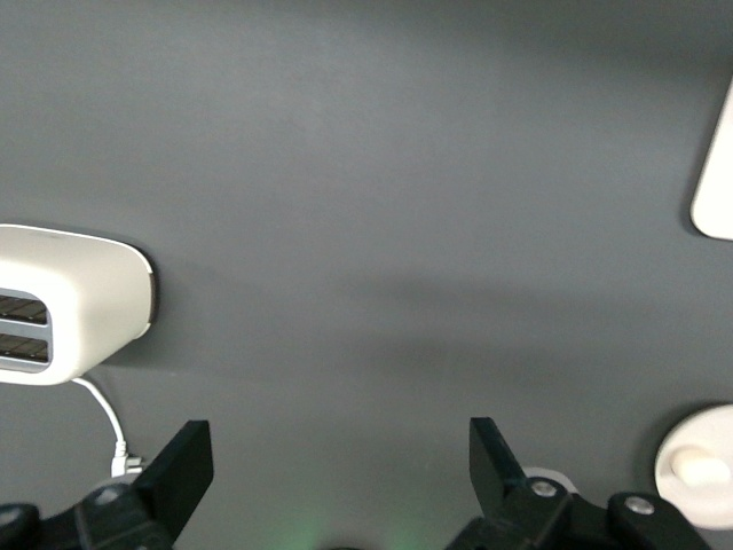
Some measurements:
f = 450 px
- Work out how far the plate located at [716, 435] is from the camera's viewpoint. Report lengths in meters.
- 0.628 m
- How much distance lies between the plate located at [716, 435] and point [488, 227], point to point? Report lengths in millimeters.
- 453 mm
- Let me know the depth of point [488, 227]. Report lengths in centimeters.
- 56.5 cm
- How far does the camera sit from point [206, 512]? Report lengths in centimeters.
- 68.5 cm
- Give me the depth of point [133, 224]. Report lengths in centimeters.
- 57.3 cm
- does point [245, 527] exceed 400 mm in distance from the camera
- yes
